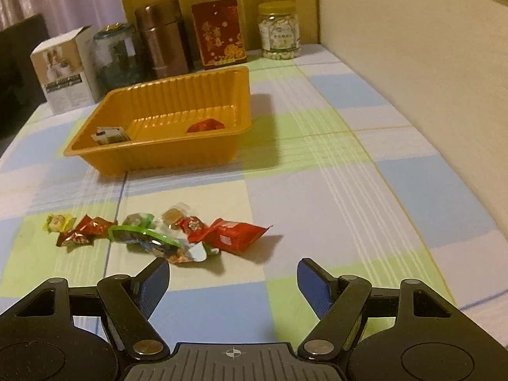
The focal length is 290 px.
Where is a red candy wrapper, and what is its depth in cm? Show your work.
Location: (232, 237)
Opposite edges: (231, 252), (236, 222)
Size in pixels = sqrt((236 - 231)**2 + (252 - 222)**2) = 30 px
Physical size ~ 3.0 cm
Depth = focal length * physical size / size in pixels = 290 * 3.0 / 30 = 29.0 cm
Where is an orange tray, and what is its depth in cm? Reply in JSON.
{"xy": [156, 113], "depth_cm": 52.8}
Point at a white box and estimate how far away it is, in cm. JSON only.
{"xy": [62, 60], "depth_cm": 54.4}
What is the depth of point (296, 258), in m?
0.279
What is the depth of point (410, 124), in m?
0.412
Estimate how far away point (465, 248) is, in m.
0.244
